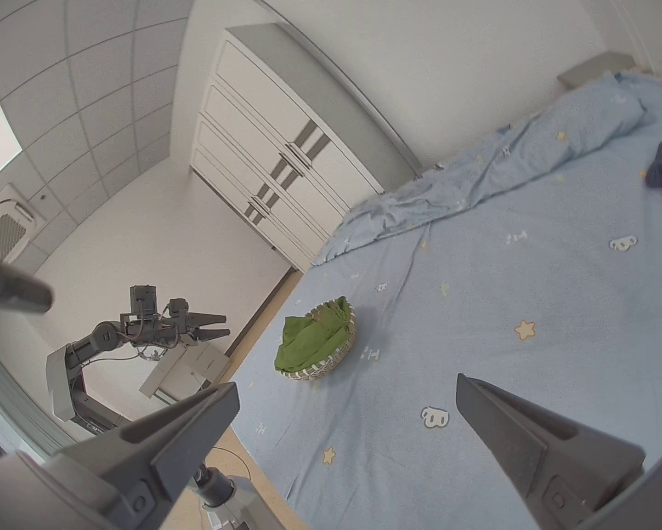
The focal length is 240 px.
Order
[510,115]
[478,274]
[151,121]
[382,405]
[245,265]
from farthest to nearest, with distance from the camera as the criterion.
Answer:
[245,265]
[151,121]
[510,115]
[478,274]
[382,405]

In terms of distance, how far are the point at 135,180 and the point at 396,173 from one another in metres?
3.89

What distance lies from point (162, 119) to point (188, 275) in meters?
2.22

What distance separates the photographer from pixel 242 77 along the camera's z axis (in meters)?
1.29

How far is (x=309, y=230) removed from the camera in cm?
217.6

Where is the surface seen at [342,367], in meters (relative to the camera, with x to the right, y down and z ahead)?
(0.029, 0.261, 0.580)

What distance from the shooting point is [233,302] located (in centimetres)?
349.9

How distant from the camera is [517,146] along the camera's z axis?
0.56 metres

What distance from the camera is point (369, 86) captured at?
1451 millimetres

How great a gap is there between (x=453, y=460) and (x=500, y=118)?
1758mm

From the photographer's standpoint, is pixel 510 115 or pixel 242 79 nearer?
pixel 510 115

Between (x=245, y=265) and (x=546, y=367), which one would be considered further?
(x=245, y=265)

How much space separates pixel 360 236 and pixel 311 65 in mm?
1328

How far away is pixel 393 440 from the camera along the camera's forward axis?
1.104 ft

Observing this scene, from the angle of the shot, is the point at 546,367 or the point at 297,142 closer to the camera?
the point at 546,367

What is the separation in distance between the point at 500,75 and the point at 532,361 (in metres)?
1.61

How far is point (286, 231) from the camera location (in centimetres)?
237.2

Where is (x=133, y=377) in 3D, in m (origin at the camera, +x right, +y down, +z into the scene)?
(-2.526, 1.407, 2.350)

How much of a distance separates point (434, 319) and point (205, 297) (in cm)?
352.2

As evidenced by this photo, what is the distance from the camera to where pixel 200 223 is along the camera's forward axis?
3477mm

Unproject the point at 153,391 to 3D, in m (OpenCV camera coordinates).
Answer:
(-2.299, 1.607, 2.420)

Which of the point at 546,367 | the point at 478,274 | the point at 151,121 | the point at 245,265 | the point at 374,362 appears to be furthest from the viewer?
the point at 245,265

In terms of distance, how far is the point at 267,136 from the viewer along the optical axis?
1595 mm
